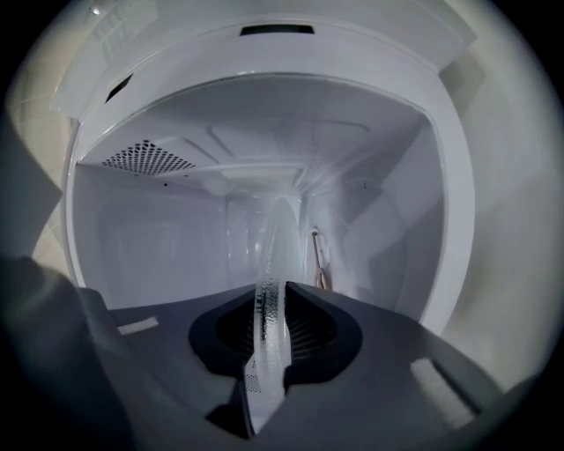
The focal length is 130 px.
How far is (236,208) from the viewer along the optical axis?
0.301 meters

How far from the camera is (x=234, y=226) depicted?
1.002 ft

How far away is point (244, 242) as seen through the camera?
12.38 inches

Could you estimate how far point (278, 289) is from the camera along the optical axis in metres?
0.101

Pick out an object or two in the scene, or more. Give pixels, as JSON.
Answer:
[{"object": "glass turntable plate", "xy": [275, 247]}]

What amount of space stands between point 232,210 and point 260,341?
10.60 inches

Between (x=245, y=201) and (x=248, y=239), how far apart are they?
91 millimetres

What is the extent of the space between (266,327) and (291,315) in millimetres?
21

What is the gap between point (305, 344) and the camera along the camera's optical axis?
2.86 inches

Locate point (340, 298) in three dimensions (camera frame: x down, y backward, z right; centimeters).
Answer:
(5.0, -7.8, 3.9)

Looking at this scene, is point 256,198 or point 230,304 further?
point 256,198

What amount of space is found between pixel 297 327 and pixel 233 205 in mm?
275

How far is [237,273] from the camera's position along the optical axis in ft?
1.046

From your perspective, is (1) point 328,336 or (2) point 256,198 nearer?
(1) point 328,336

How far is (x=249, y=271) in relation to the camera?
0.323 m

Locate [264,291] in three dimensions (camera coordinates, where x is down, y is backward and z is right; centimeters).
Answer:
(5.3, -9.7, -1.4)

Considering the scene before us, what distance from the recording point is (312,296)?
0.270 feet
